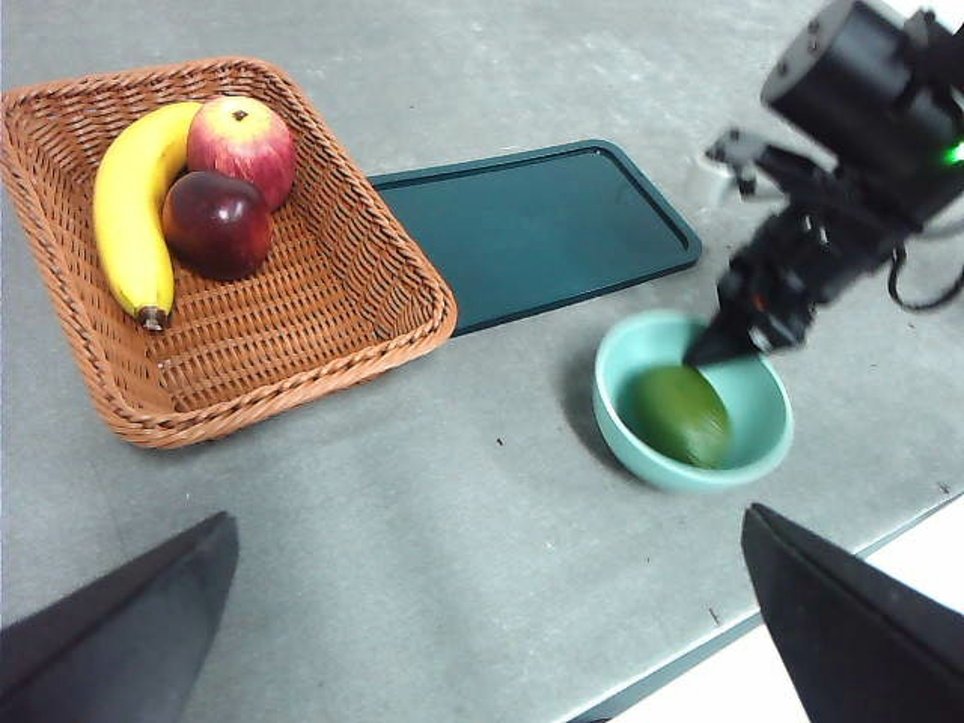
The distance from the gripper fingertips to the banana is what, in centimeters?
38.3
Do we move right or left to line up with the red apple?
left
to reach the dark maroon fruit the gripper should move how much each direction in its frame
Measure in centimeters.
left by 16.5, up by 0.9 and forward by 30.3
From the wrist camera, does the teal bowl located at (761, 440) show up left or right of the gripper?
right
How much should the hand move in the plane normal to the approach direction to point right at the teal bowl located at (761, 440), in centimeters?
right by 16.8 and down by 12.7
